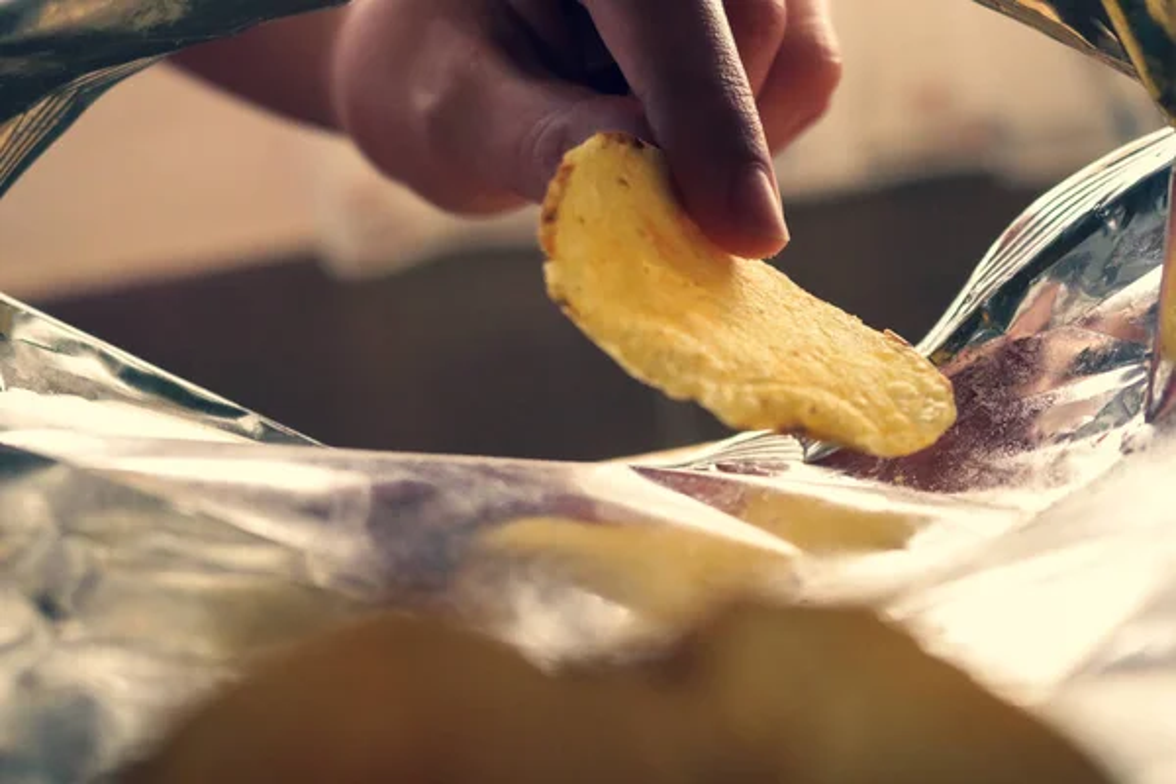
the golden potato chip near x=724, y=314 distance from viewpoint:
26 cm
